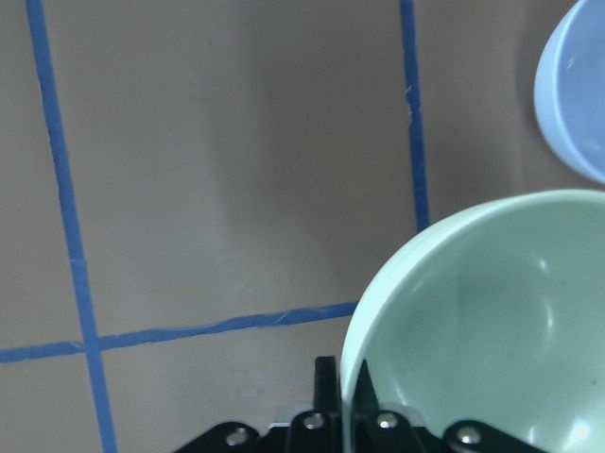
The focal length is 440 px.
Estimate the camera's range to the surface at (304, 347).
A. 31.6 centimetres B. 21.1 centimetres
A. 31.6 centimetres
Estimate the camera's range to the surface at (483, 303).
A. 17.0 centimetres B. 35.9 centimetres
A. 17.0 centimetres
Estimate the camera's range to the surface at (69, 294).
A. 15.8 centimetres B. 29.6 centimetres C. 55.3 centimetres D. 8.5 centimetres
B. 29.6 centimetres
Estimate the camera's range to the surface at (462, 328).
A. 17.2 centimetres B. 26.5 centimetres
A. 17.2 centimetres
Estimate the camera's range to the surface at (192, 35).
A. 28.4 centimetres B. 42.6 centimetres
A. 28.4 centimetres
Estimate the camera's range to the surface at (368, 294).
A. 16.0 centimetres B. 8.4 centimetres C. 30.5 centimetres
A. 16.0 centimetres
